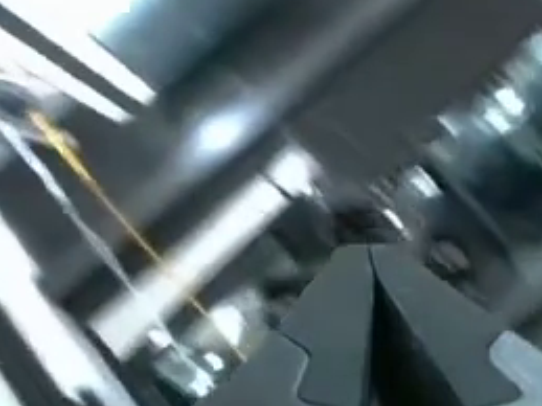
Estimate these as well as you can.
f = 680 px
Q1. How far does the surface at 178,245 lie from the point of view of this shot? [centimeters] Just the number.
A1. 381.4

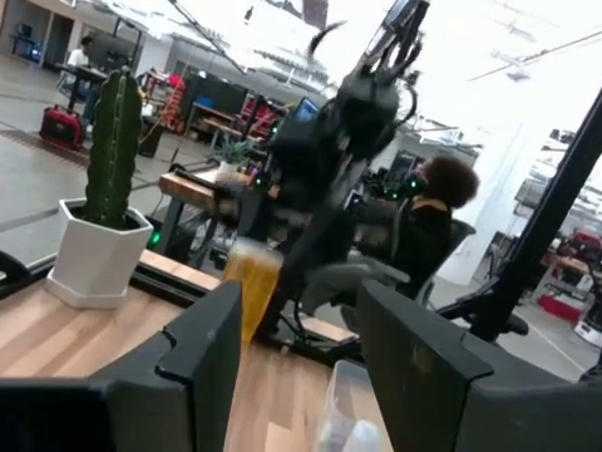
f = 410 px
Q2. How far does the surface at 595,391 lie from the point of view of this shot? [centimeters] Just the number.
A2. 4.2

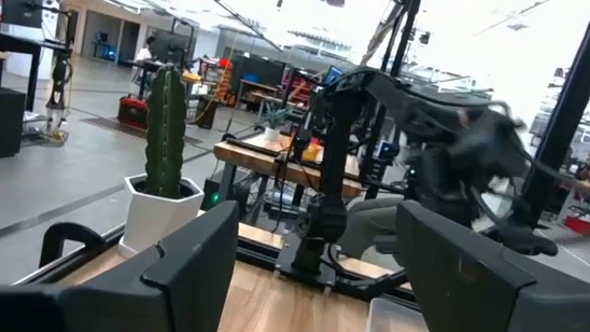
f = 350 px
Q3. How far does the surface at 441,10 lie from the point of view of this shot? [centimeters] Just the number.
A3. 442.7

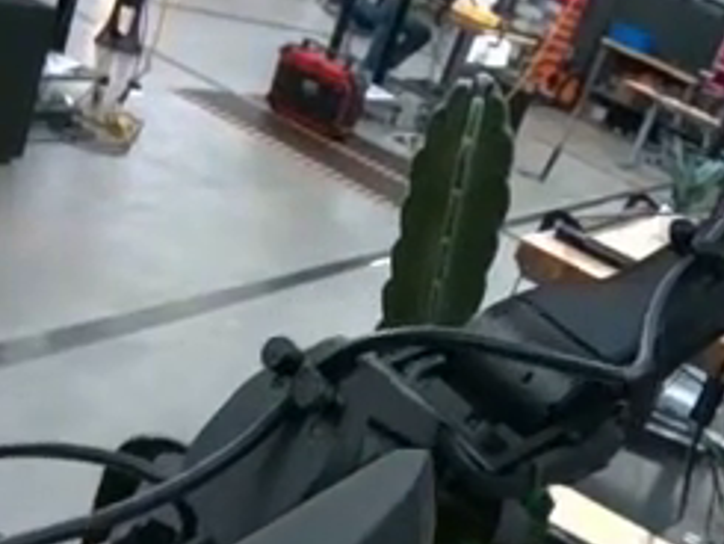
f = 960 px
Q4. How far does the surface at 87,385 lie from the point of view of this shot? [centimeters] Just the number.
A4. 262.0

